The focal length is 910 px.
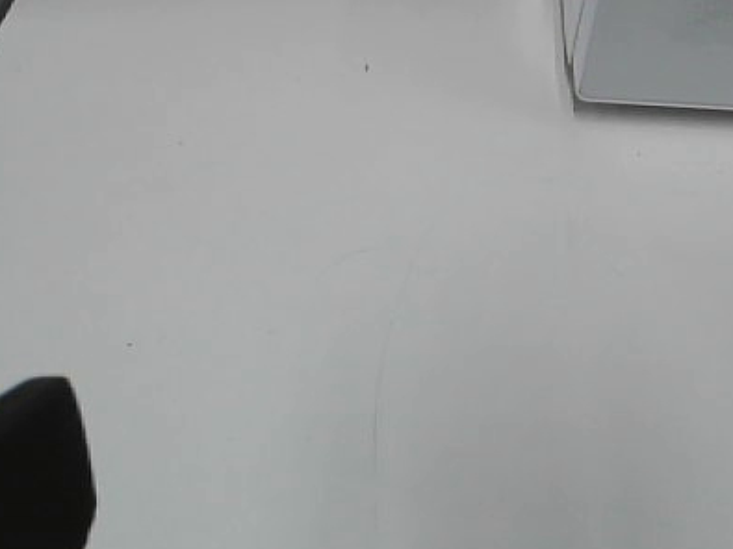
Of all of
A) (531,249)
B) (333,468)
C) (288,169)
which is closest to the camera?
(333,468)

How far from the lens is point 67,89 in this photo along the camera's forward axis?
54.1cm

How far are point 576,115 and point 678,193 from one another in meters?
0.079

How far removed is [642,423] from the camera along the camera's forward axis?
399mm

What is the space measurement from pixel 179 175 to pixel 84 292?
0.085 m

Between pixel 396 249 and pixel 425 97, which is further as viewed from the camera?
pixel 425 97

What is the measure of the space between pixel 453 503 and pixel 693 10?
27.9 centimetres

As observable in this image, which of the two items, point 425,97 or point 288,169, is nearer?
point 288,169

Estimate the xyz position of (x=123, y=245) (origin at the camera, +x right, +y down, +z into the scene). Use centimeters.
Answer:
(-11.9, -1.4, 46.5)

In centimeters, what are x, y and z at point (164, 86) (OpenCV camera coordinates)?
(-11.7, -11.0, 54.4)

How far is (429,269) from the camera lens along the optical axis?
0.455 metres

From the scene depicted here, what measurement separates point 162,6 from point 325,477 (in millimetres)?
346

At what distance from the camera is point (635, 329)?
431 millimetres

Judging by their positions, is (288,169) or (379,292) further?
(288,169)

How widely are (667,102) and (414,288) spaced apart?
0.633ft

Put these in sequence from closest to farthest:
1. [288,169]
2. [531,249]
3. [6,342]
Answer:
[6,342]
[531,249]
[288,169]

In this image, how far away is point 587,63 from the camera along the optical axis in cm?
49.2

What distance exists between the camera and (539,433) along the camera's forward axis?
39.7 cm

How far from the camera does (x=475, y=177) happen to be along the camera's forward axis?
49.6 centimetres

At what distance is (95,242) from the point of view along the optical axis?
0.467 metres

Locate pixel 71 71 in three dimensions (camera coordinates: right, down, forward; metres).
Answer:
(-0.171, -0.119, 0.552)

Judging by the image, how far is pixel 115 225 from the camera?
1.557ft

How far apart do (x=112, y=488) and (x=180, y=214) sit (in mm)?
151
